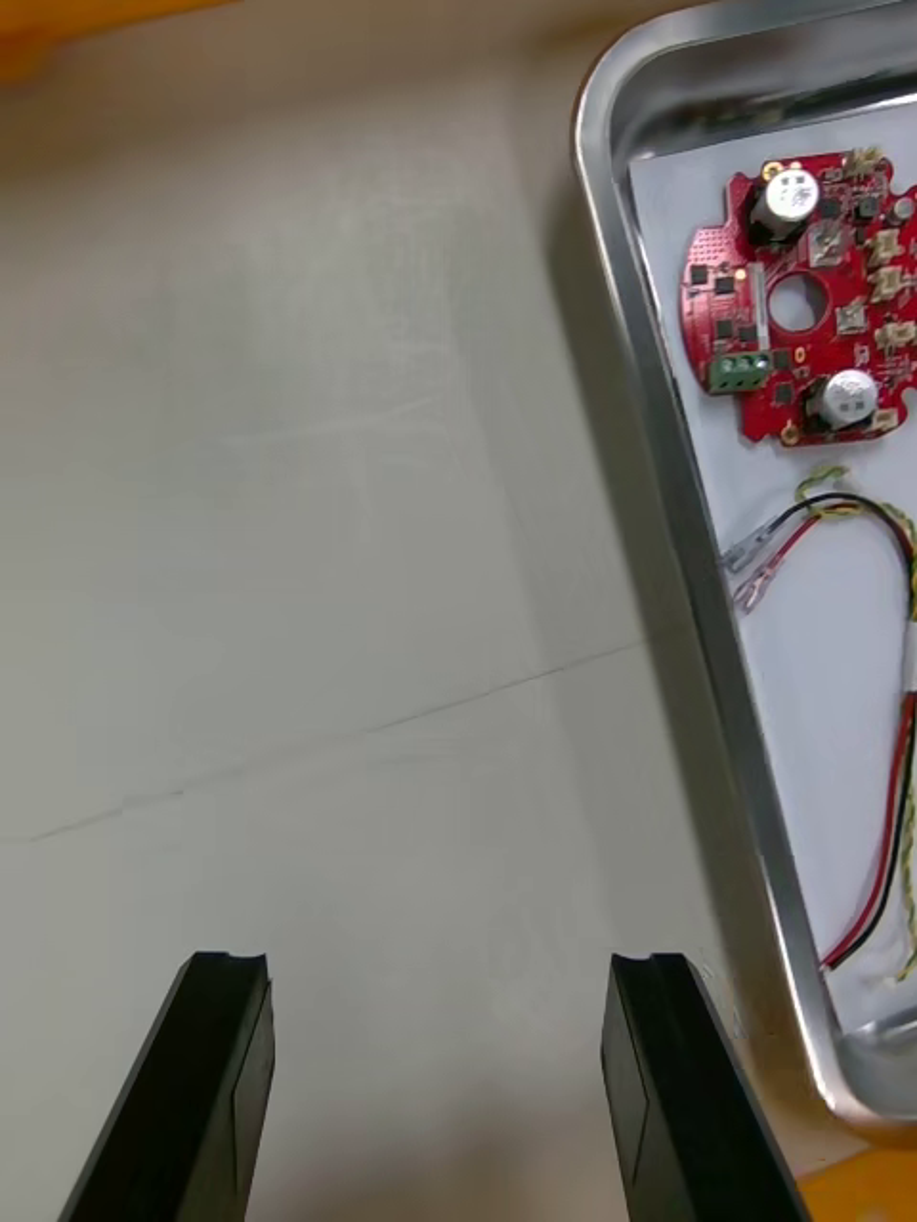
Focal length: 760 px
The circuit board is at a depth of 9.4 in.
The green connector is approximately 0.5 in in width.
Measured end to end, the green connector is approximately 0.8 in.
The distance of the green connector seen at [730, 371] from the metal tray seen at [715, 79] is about 3.5 in.
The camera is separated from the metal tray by 9.1 in.
